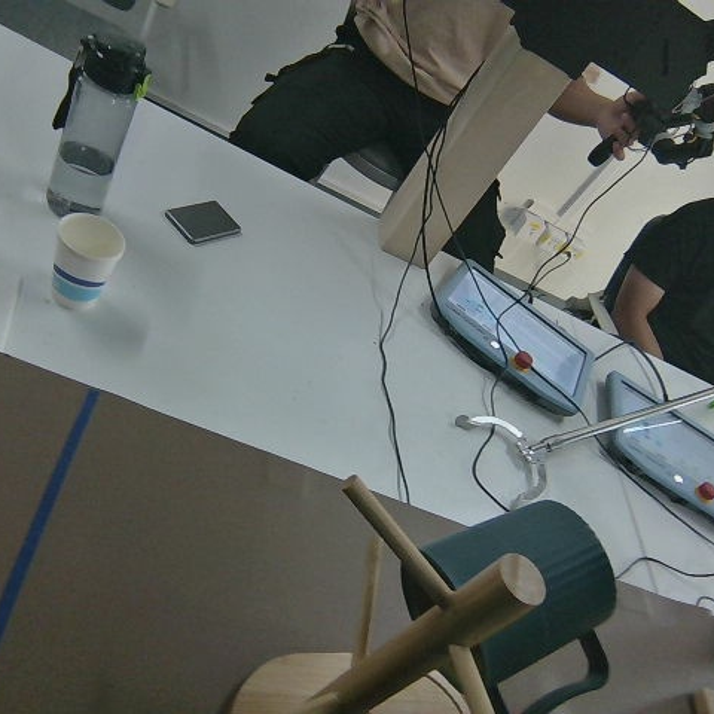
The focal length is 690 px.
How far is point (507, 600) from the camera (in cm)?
30.1
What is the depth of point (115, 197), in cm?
97.0
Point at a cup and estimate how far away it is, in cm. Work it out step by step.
Pixel: (91, 244)
Edge pixels: (82, 309), (93, 214)
Size in the image = √((93 - 82)² + (309 - 214)²) = 96 px
True size ≈ 11.0 cm
Distance = focal length · true size / size in the image = 690 · 11.0 / 96 = 79.1 cm
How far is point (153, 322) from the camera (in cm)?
85.3
